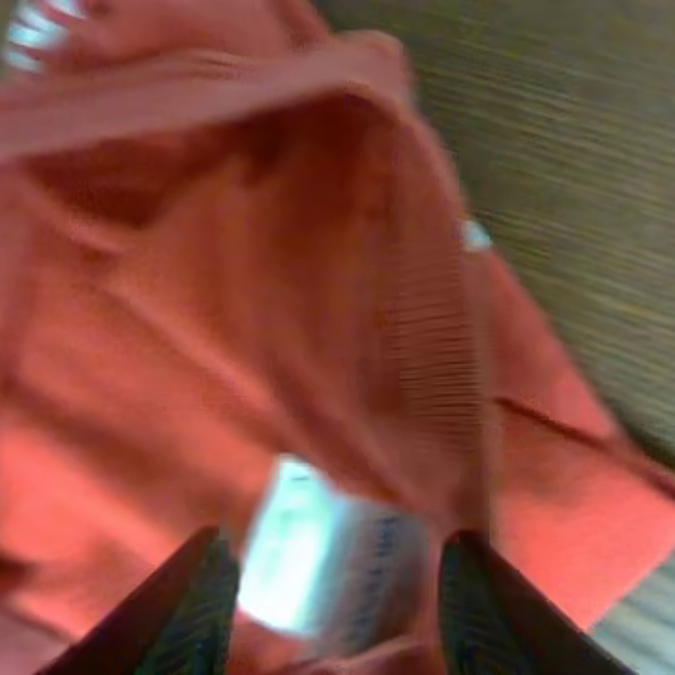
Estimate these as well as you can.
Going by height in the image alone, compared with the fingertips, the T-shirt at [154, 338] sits higher.
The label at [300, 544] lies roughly 0.03 m from the fingertips.
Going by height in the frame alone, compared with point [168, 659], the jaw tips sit higher.
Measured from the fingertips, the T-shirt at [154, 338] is 0.06 m away.
